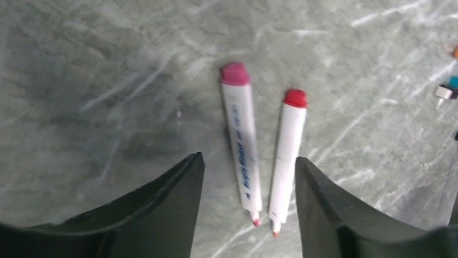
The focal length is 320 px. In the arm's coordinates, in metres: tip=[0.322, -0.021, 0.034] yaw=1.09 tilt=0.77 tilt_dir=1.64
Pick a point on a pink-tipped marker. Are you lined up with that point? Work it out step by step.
Pink-tipped marker: pixel (235, 85)
Where the gripper would land if lowered vertically: (220, 141)
Gap right in the picture: about 0.003 m
Gap up in the picture: about 0.033 m
Picture right, in the arm's axes = (cos(yaw), sin(yaw)) = (cos(1.09), sin(1.09)) = (0.462, 0.887)
Picture up, in the arm's axes = (-sin(yaw), cos(yaw)) = (-0.887, 0.462)
Move = gap right * picture right + gap up * picture up = 0.003 * (0.462, 0.887) + 0.033 * (-0.887, 0.462) = (-0.028, 0.018) m
Goal = tip + move = (0.322, -0.021) + (-0.028, 0.018) = (0.294, -0.003) m
Distance to move = sqrt((-0.028)^2 + 0.018^2) = 0.033 m
Lined up (within 0.02 m)? 0.033 >= 0.02, so no
